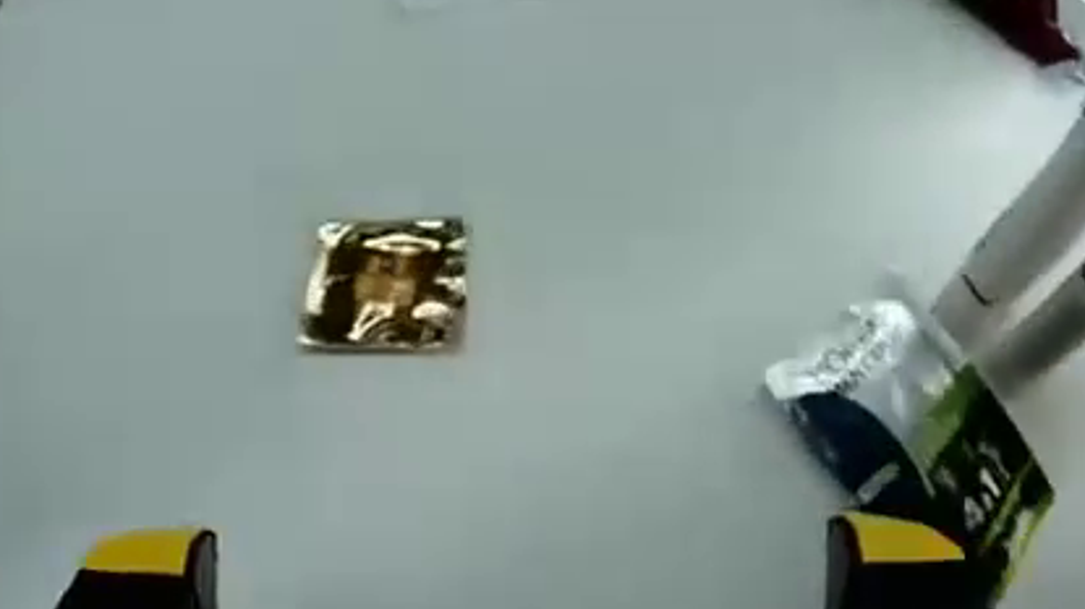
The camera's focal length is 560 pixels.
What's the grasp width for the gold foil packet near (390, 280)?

Around 6 centimeters.

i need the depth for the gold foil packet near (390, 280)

Around 22 centimeters.

